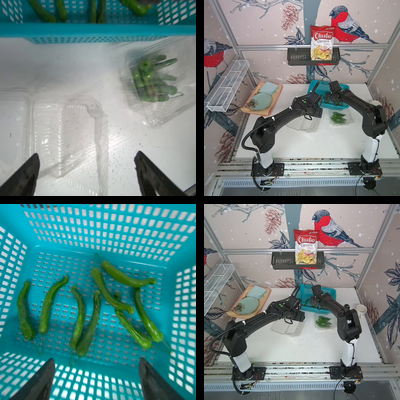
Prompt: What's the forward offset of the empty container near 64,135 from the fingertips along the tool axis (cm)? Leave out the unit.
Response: 10.1

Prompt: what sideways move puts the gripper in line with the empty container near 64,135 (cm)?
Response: 4.1 left

